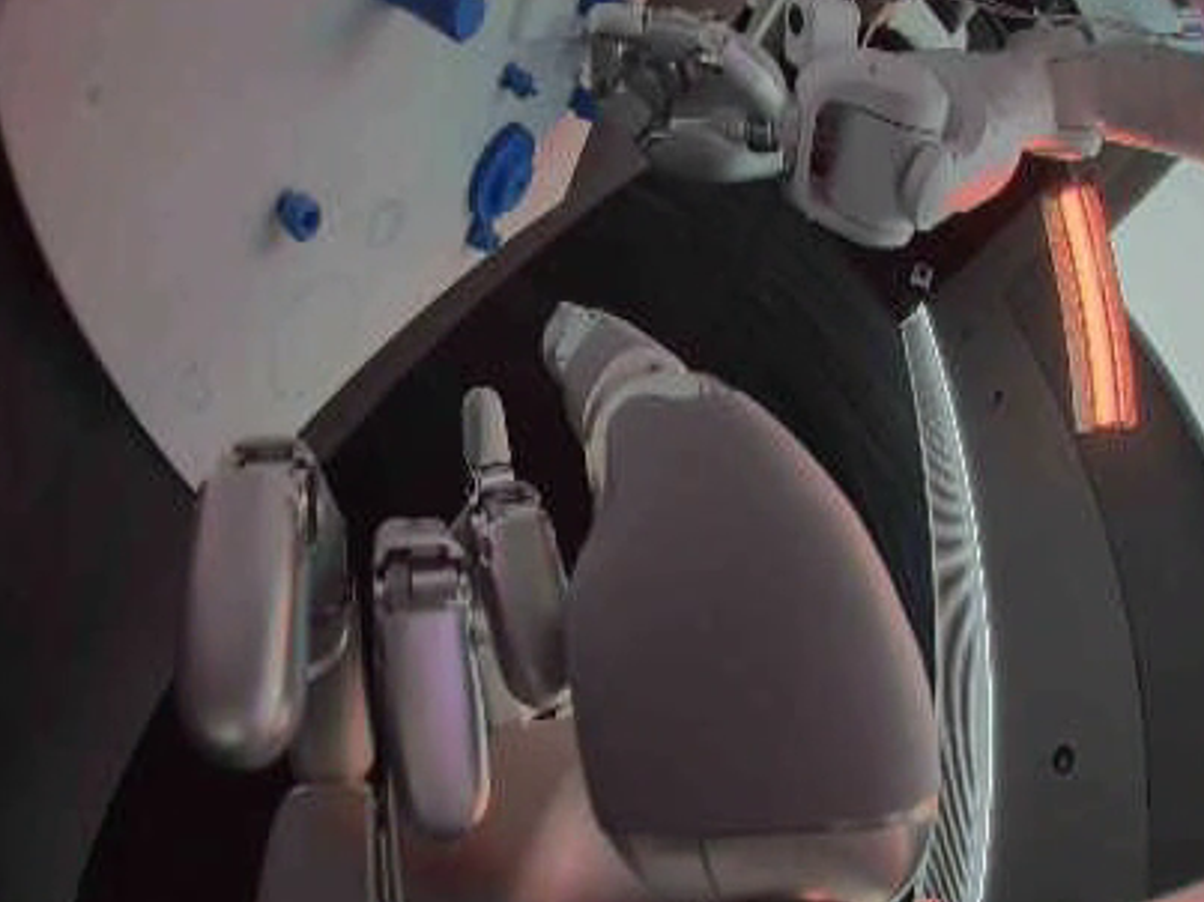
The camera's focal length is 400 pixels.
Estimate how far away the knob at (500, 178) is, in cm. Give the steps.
Physical size ≈ 7.6 cm
Endpoints: (468, 242), (525, 130)
Size in pixels = √((525 − 468)² + (242 − 130)²) = 126 px
Depth = focal length × physical size / size in pixels = 400 × 7.6 / 126 = 24.1 cm
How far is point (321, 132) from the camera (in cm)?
10.7
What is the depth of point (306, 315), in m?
0.162
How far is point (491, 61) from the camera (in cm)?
16.3
